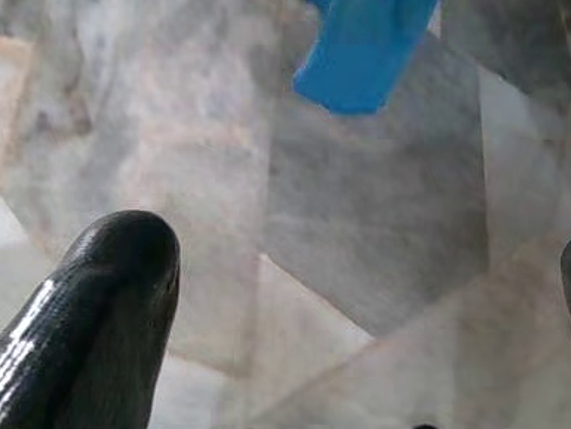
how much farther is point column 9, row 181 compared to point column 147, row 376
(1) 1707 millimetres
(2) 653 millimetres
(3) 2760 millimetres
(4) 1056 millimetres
(2) 653 millimetres

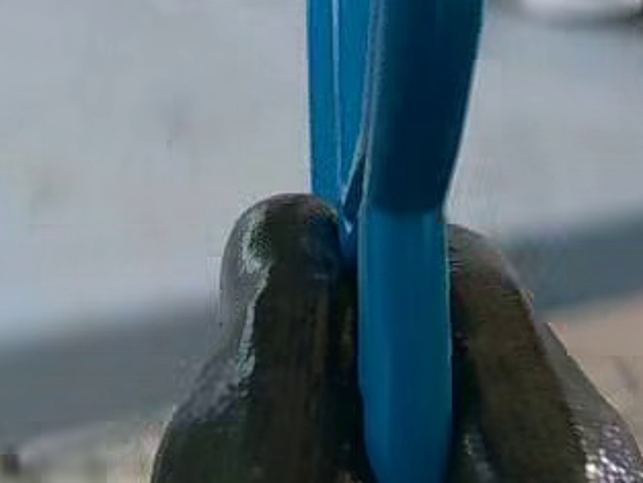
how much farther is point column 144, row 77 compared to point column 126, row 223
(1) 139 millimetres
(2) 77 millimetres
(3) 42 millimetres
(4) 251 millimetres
(2) 77 millimetres

